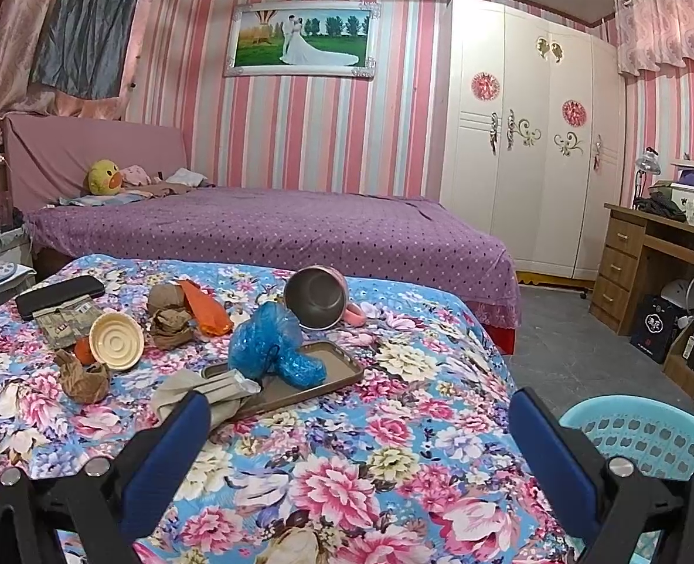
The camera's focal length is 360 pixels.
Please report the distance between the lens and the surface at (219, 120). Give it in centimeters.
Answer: The distance from the camera to the surface at (219, 120) is 290 cm.
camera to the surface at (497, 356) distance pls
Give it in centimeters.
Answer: From where the picture was taken, the surface at (497, 356) is about 51 cm away.
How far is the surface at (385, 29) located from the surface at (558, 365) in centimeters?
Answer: Straight-line distance, the surface at (385, 29) to the surface at (558, 365): 291 cm.
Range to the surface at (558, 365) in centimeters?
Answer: The surface at (558, 365) sits 137 cm from the camera.
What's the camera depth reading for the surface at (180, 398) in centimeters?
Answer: The surface at (180, 398) appears at a camera distance of 25 cm.
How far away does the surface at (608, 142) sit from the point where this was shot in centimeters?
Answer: The surface at (608, 142) appears at a camera distance of 218 cm.
